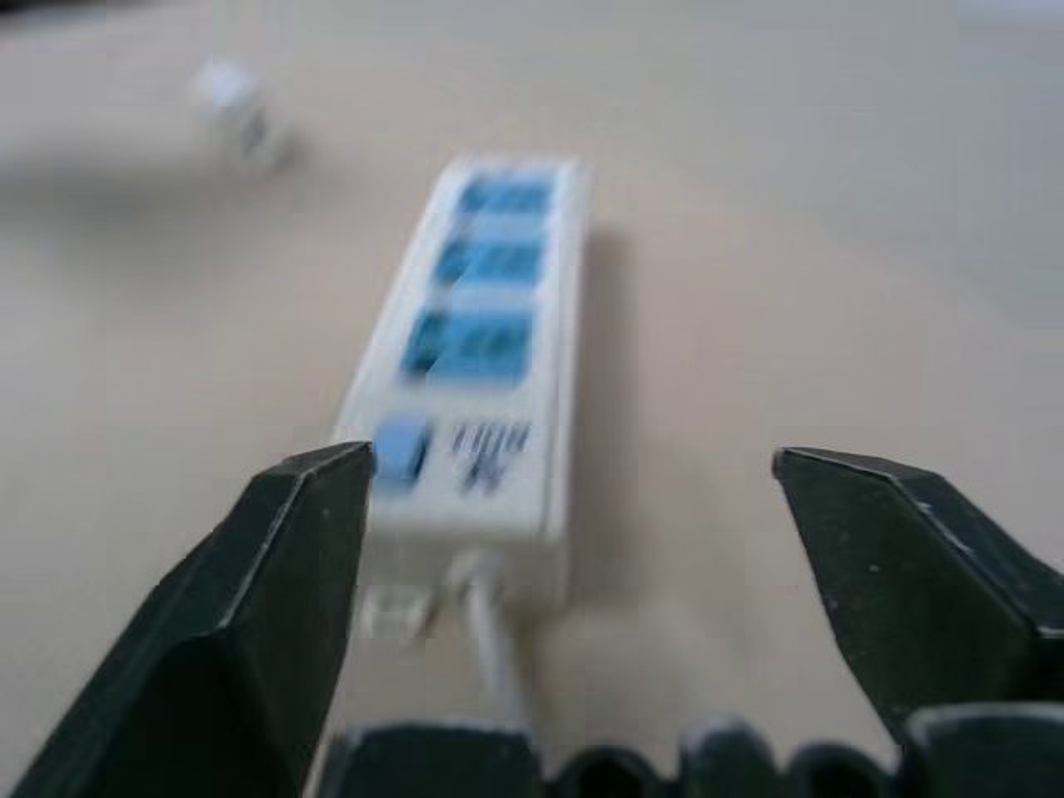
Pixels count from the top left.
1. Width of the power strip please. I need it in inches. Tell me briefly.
I'd put it at 2.3 inches.
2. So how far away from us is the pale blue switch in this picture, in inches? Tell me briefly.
It's roughly 6.2 inches from the lens.
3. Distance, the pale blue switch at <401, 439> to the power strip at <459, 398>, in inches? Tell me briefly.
Somewhere around 0.8 inches.
